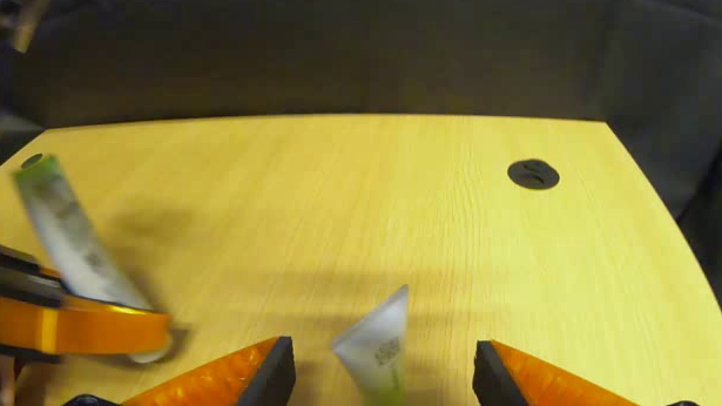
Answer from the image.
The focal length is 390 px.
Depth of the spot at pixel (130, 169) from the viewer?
46.5 cm
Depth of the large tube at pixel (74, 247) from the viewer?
16.3 cm
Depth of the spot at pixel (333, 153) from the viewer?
43.7 cm
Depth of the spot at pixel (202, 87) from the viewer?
48.8 cm
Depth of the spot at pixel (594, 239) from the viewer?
28.6 cm
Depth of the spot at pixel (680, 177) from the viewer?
47.6 cm
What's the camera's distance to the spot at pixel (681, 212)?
50.9 cm
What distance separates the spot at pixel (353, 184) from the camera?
38.8 cm
